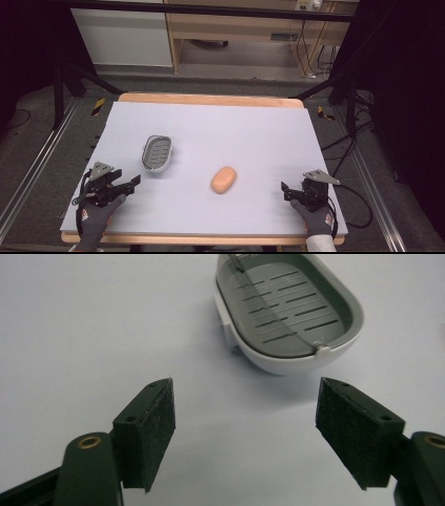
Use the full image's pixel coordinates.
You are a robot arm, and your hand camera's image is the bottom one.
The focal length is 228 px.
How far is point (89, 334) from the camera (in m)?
0.18
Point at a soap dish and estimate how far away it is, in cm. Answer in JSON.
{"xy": [289, 310], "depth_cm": 17.5}
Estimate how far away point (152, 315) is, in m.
0.20
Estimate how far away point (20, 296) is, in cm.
19.4
